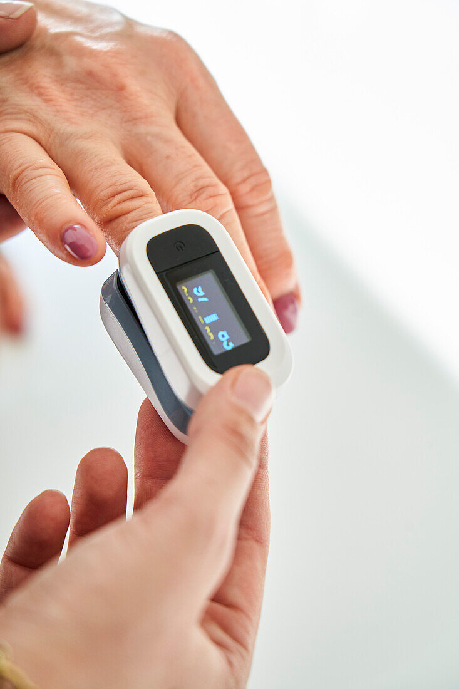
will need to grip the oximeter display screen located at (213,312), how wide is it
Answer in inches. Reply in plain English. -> The oximeter display screen located at (213,312) has a width of 0.5 inches.
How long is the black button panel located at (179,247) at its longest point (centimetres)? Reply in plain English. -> Physically, the black button panel located at (179,247) is about 2.0 centimetres in length.
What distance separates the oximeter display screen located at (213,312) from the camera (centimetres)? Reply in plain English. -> The oximeter display screen located at (213,312) has a depth from the camera of 27.5 centimetres.
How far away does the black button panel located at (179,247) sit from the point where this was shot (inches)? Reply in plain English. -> The black button panel located at (179,247) lies at roughly 11.1 inches from the camera.
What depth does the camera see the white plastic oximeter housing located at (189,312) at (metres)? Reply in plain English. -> Measured from the camera, the white plastic oximeter housing located at (189,312) is 0.273 metres away.
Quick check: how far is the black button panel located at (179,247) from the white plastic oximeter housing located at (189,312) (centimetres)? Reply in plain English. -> A string stretched from the black button panel located at (179,247) to the white plastic oximeter housing located at (189,312) would measure 2.3 centimetres.
